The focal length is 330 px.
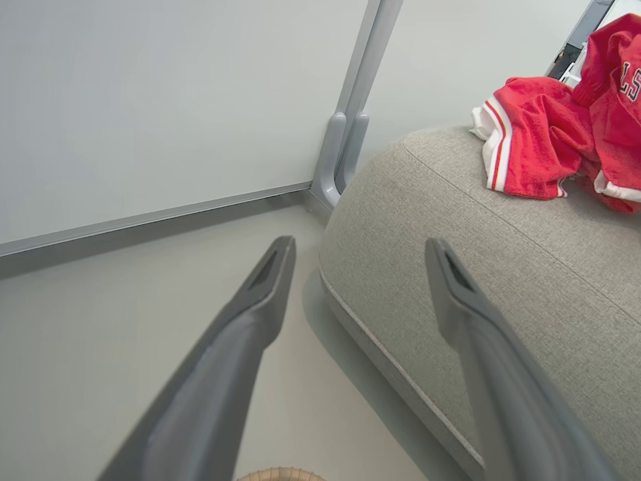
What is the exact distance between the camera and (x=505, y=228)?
0.926ft

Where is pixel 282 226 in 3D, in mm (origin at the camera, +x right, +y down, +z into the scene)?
(-77, -31, 686)

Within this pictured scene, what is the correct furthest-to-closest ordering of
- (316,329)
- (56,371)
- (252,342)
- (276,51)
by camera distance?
(316,329) > (276,51) > (56,371) > (252,342)

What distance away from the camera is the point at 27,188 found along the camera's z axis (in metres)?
0.39

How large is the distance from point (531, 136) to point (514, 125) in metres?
0.03

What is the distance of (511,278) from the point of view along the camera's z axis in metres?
0.27

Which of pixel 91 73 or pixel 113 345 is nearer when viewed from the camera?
pixel 91 73

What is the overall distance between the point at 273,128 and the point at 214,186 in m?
0.14

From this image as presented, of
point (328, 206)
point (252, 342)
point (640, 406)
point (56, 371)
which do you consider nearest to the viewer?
point (252, 342)

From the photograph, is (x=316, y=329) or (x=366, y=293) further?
(x=316, y=329)

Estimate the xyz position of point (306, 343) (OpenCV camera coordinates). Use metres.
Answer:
(-0.019, 0.158, 0.507)

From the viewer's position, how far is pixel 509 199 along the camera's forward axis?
29.5cm

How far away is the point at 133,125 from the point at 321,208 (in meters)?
0.40

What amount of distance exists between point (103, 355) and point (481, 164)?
0.50 m

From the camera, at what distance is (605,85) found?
0.944 ft

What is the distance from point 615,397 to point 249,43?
0.54 m

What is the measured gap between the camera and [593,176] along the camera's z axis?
29.4 centimetres

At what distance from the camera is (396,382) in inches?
16.14

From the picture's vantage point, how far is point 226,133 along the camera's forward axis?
50.5 cm

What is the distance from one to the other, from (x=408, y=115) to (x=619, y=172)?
56.9 cm

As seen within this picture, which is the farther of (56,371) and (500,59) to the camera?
(500,59)

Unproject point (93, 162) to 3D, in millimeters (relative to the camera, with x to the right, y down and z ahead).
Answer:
(-280, -97, 417)

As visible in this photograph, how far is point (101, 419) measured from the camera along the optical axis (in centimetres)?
37.3
